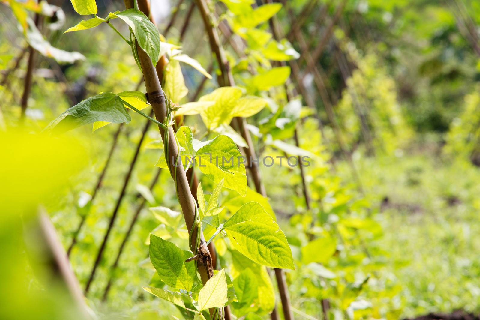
distance camera the bamboo stake seen at (117, 207)
Measure in inches.
58.4

How wide is the yellow-green leaf seen at (259, 237) from the gripper's point of view in inches?
2.5

I'd like the distance from the camera to the green leaf seen at (92, 112). Measure in inches.
22.5

Guess the length of the green leaf seen at (92, 112). Measure in inches.
3.9

